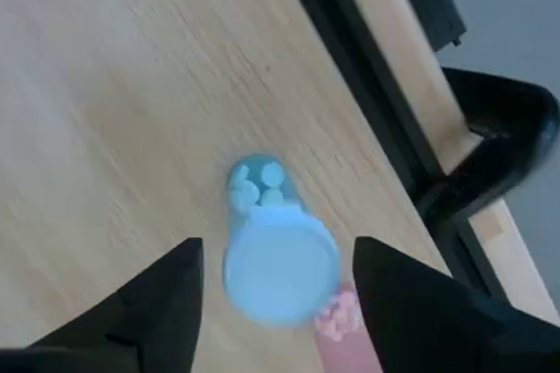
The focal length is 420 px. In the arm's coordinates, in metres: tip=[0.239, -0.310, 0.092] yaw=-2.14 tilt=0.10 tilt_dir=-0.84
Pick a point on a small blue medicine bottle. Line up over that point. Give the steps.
Small blue medicine bottle: pixel (278, 249)
Spot straight below the gripper: (289, 259)
Error right in the picture ~ -0.005 m
Error up in the picture ~ 0.010 m
Picture right, in the arm's axes = (cos(yaw), sin(yaw)) = (cos(-2.14), sin(-2.14)) = (-0.539, -0.842)
Picture up, in the arm's axes = (-sin(yaw), cos(yaw)) = (0.842, -0.539)
Move = error right * picture right + error up * picture up = -0.005 * (-0.539, -0.842) + 0.010 * (0.842, -0.539) = (0.011, -0.001) m
Goal = tip + move = (0.239, -0.310) + (0.011, -0.001) = (0.250, -0.311) m
Distance to move = sqrt(0.011**2 + (-0.001)**2) = 0.011 m
Lined up already (within 0.02 m)? 0.011 < 0.02, so yes
